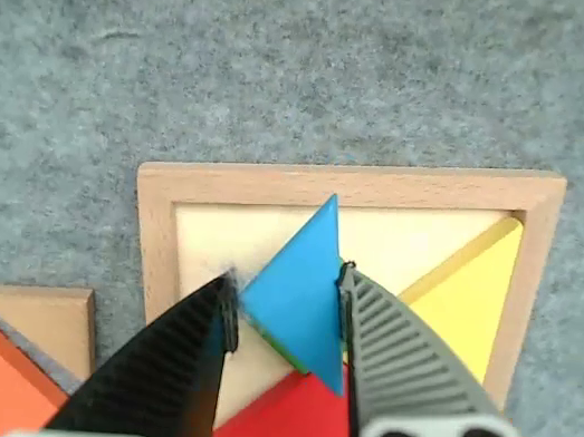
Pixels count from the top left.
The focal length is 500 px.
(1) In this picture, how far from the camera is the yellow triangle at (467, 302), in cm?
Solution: about 16 cm
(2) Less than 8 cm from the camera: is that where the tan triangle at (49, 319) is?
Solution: nope
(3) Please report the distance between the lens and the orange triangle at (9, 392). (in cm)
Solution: about 17 cm
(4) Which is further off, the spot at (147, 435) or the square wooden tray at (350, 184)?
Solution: the square wooden tray at (350, 184)
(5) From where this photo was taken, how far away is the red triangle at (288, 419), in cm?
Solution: about 17 cm
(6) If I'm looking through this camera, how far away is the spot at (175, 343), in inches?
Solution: about 4 in
